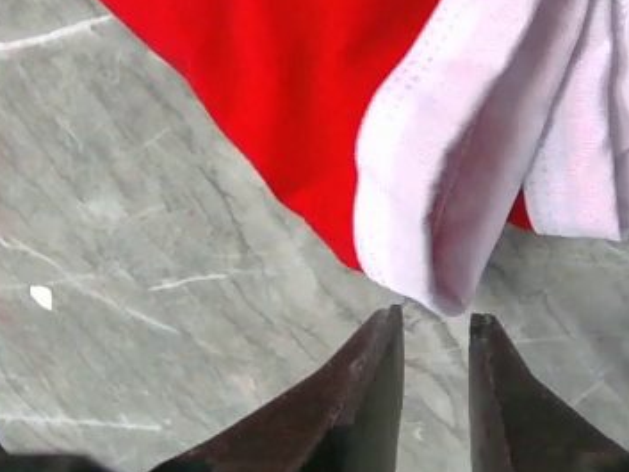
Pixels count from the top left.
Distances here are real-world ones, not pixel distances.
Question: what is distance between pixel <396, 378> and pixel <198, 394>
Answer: It comes to 133 mm.

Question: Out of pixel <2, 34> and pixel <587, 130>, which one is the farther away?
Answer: The more distant is pixel <2, 34>.

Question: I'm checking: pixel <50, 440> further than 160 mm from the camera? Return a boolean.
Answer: true

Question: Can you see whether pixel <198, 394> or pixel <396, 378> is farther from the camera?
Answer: Pixel <198, 394>, it's more distant.

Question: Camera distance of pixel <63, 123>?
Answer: I'd say 243 mm.

